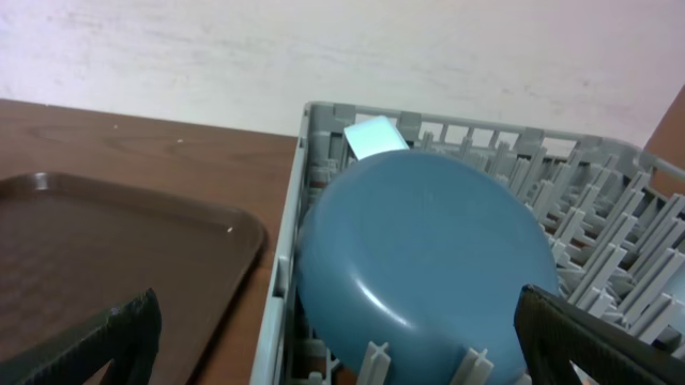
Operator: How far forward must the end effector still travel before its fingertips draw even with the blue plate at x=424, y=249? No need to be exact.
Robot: I'd say 11 centimeters.
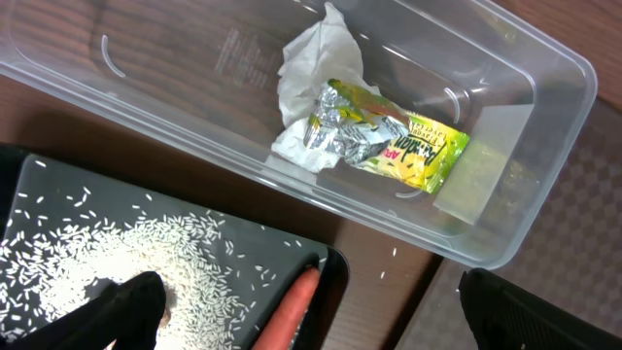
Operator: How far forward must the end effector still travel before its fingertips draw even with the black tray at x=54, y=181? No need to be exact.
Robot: I'd say 14 centimeters.
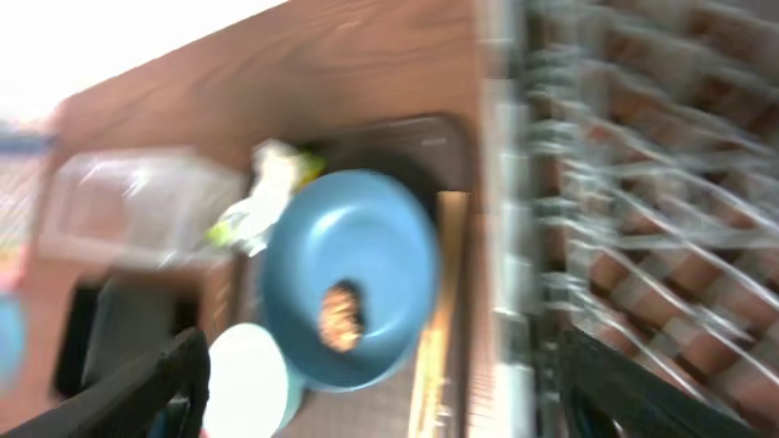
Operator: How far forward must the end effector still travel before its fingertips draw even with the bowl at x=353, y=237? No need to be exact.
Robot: I'd say 30 centimeters.
